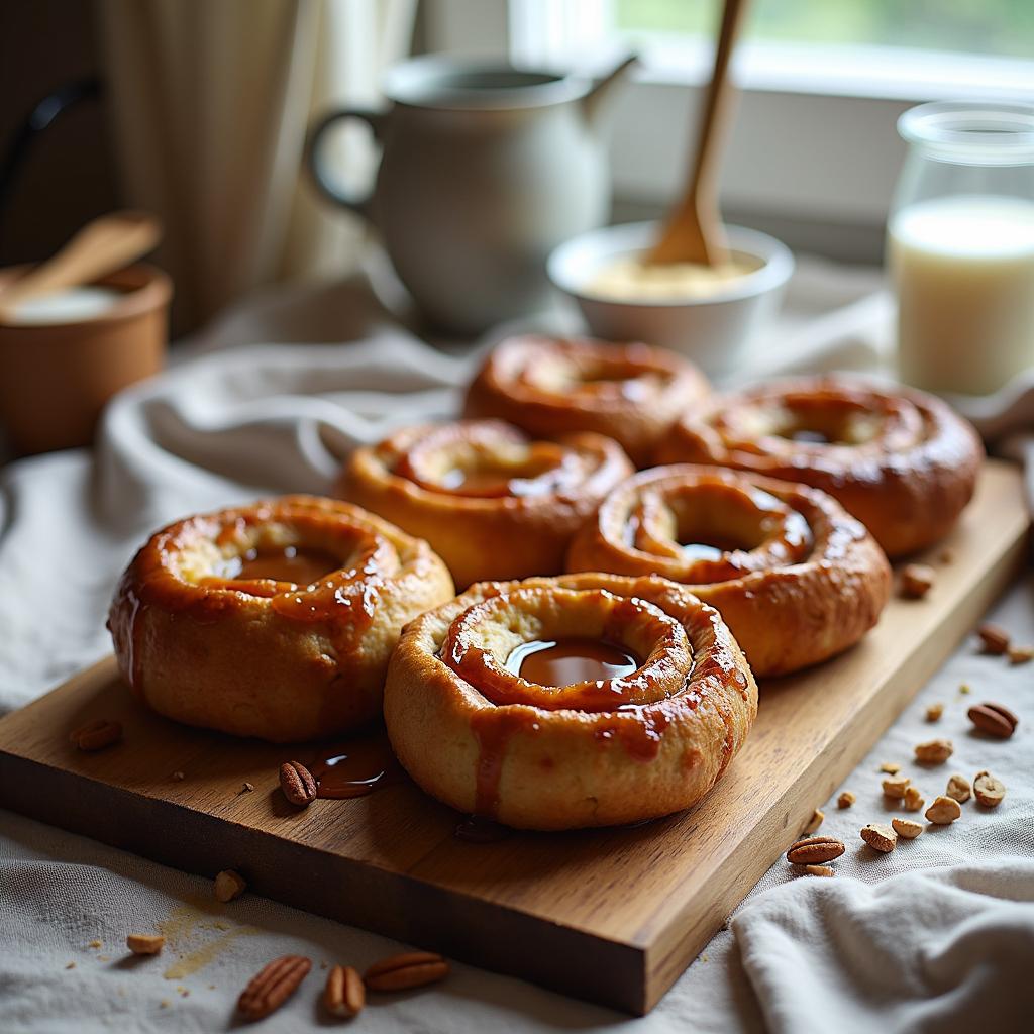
Q: How far off is the ceramic pitcher near 481,182 from the swirled dough ring near 574,723, in inches?
A: 13.9
Q: How far into the scene is the white ceramic bowl, counting from the camera, in inches?
A: 32.7
Q: nearer the camera? the ceramic pitcher or the scattered nut on board near 405,971
A: scattered nut on board
Q: If you measured from the camera, would point 438,336 or point 950,737 be closer?
A: point 950,737
